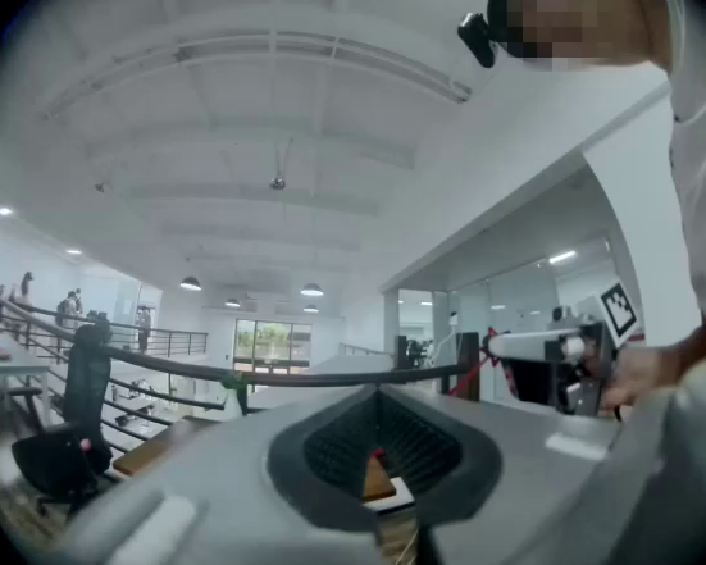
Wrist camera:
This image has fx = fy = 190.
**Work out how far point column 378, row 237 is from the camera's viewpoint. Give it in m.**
About 3.93 meters

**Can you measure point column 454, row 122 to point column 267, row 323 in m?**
About 7.25 meters

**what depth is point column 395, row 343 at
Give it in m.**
About 2.79 meters

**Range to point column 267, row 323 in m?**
About 6.60 meters

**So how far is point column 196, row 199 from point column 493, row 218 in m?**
About 4.98 meters

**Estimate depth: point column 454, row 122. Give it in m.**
About 1.58 meters

